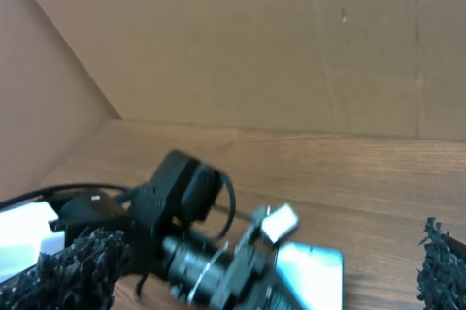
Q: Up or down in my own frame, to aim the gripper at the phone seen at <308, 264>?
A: Down
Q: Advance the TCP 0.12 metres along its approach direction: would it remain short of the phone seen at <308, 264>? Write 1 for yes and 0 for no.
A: 1
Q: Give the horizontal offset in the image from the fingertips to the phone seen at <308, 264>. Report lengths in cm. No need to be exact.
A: Right 3 centimetres
